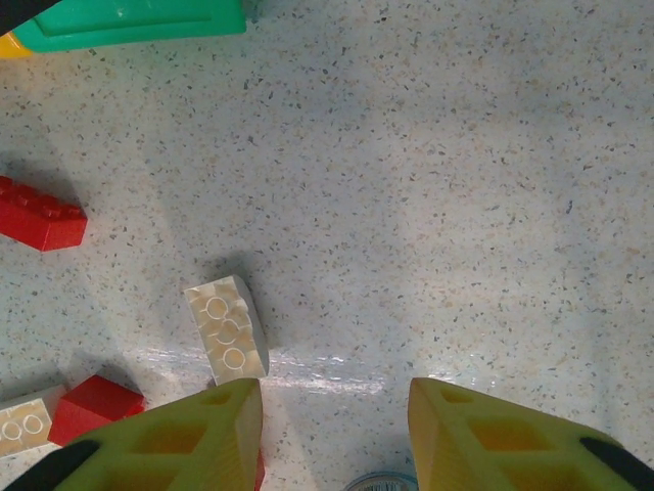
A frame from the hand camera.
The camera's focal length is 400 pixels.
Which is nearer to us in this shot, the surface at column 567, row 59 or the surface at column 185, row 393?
the surface at column 567, row 59
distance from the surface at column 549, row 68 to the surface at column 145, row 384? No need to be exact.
32 centimeters
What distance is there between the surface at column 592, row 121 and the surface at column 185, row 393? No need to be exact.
30 centimeters
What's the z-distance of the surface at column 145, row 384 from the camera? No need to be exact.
27 centimeters
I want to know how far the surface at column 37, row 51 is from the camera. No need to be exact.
22 centimeters
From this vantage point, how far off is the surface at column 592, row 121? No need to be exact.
22 centimeters
